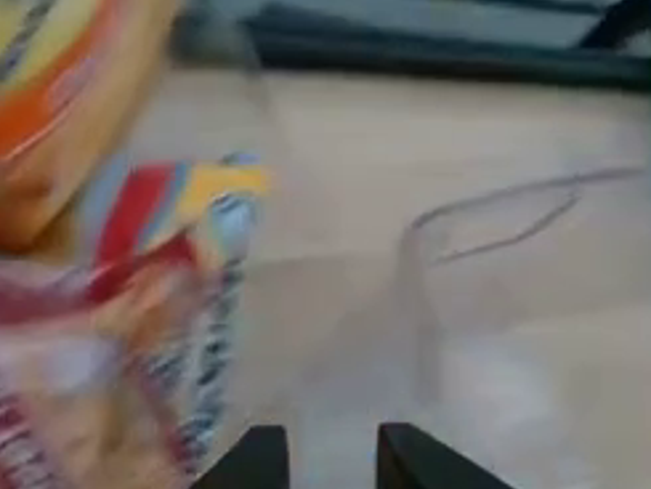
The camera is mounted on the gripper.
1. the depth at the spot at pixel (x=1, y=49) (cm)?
19.2cm.
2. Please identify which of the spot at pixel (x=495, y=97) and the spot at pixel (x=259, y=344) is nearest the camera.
The spot at pixel (x=259, y=344).
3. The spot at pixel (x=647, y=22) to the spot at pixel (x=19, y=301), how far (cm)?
59.1cm.
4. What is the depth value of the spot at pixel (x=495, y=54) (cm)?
54.0cm.
